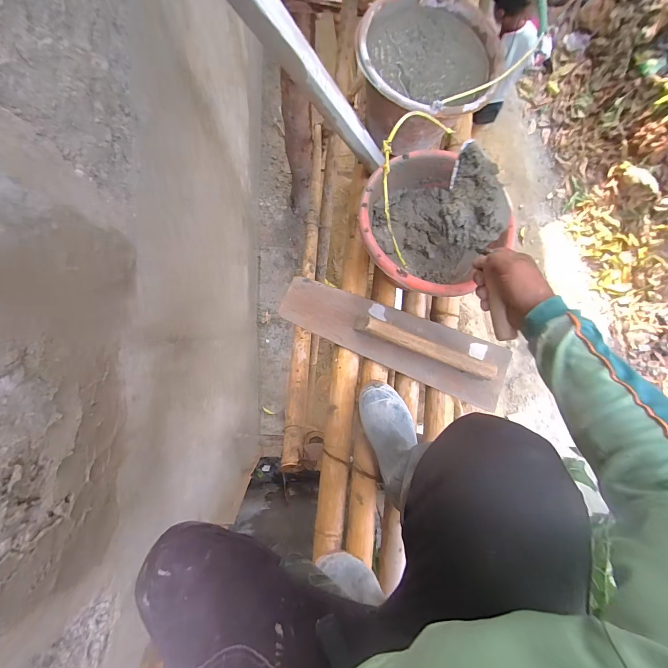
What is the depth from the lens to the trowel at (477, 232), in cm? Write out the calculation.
Edges: (489, 158), (496, 338)
Actual span across the line of sight ≈ 26.7 cm
Apparent span = √((496 - 489)² + (338 - 158)²) = 180 px
Focal length ≈ 330 px
Depth = focal length · actual span / apparent span = 330 · 26.7 / 180 = 49.0 cm
